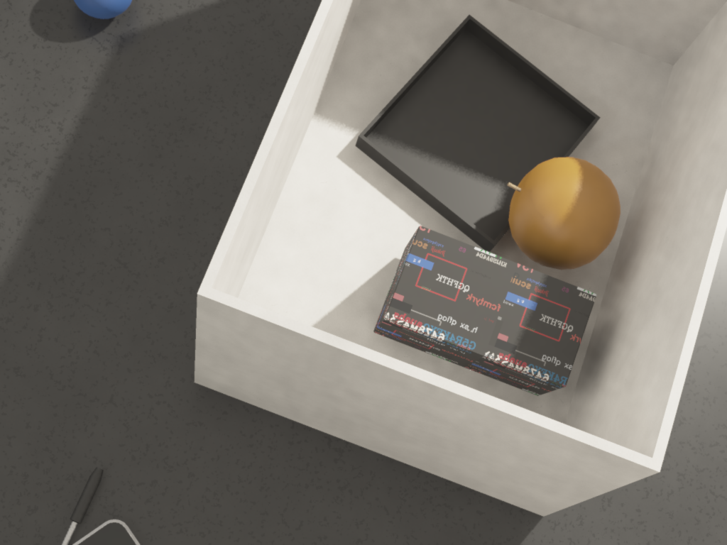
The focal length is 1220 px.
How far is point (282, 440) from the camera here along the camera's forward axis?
0.84 m

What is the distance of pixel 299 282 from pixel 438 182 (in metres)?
0.13

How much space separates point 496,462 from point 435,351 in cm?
12.2

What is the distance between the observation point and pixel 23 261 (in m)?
0.85

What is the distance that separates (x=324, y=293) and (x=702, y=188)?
0.902 ft

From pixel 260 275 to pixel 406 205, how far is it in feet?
0.40

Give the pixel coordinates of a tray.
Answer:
(474, 130)

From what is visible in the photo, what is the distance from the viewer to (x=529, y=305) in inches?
31.78

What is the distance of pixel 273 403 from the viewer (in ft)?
2.68

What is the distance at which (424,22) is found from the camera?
3.115ft

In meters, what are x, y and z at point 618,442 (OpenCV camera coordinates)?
(0.150, 0.100, 0.719)

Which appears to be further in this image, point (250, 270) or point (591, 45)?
point (591, 45)

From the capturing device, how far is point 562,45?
961 millimetres

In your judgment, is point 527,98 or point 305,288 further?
point 527,98

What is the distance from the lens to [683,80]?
91.4 cm

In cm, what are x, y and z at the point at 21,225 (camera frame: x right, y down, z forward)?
(-24.1, -3.3, 86.0)

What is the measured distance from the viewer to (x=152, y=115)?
0.90m

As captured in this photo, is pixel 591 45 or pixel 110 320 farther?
pixel 591 45
